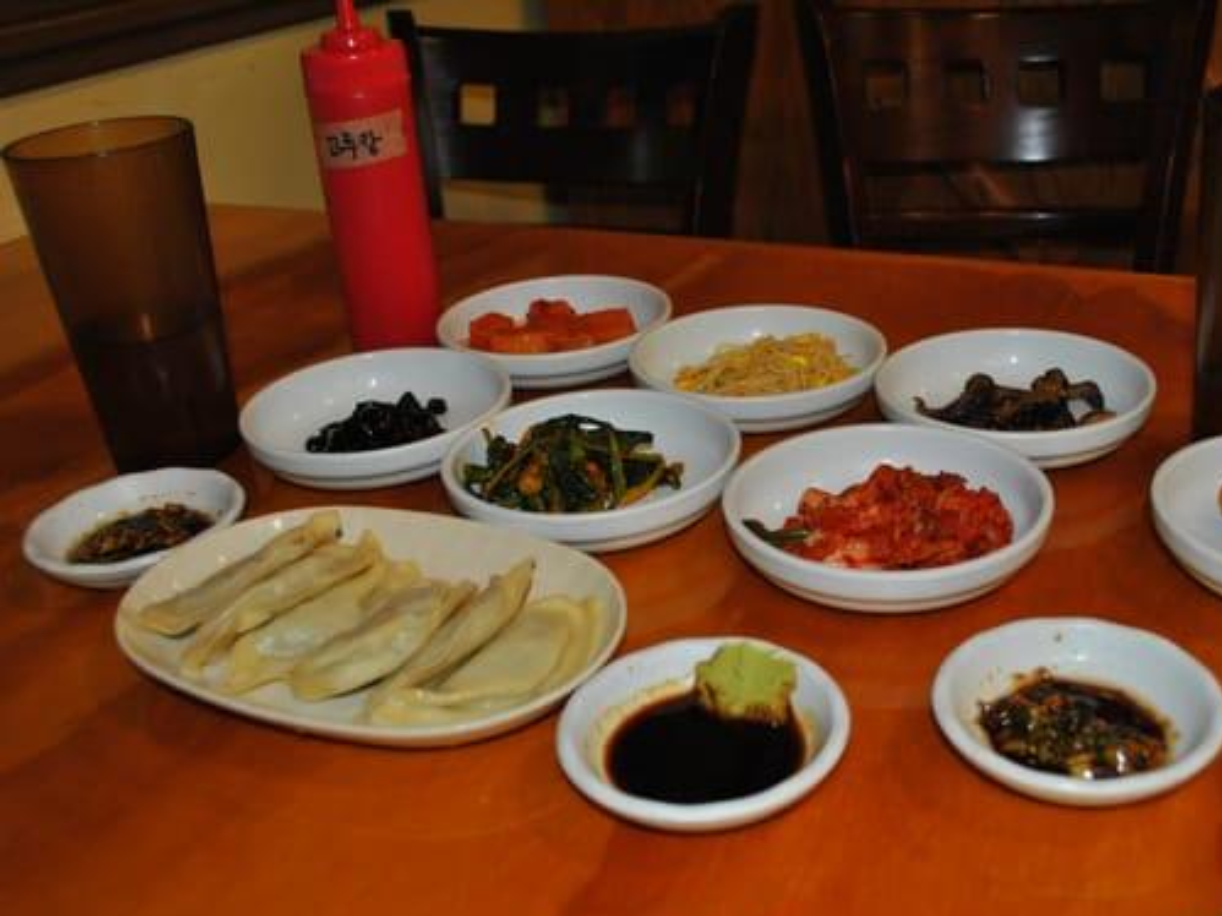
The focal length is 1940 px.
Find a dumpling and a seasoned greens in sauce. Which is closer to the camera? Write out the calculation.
Dumpling: pixel (505, 667), depth ≈ 65.0 cm
Seasoned greens in sauce: pixel (569, 469), depth ≈ 75.4 cm
Compare the depths: 65.0 < 75.4
Closer to the camera: dumpling
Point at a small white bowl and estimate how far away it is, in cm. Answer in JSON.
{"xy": [853, 466], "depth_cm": 76.9}
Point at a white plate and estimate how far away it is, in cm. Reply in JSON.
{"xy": [400, 542], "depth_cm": 72.4}
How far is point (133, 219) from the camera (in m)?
0.777
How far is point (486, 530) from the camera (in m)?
0.713
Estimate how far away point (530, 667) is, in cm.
64.9
